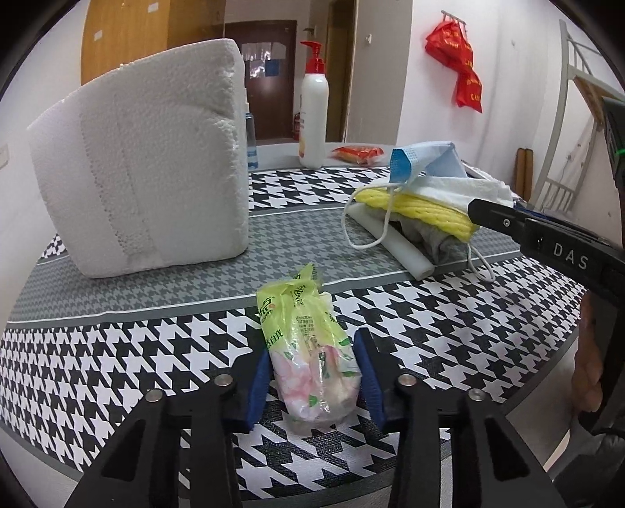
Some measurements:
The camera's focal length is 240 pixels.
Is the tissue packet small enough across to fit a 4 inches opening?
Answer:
yes
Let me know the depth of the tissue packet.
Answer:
3.9 inches
